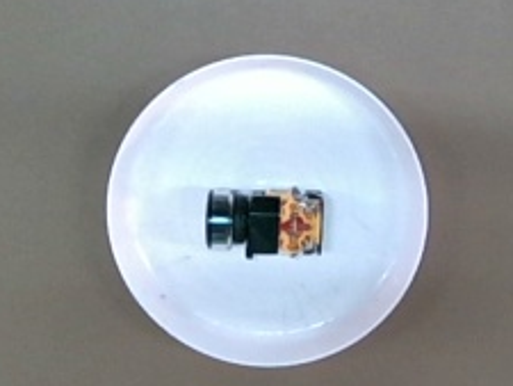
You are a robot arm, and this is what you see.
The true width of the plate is 18.4cm.
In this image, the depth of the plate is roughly 50.9cm.
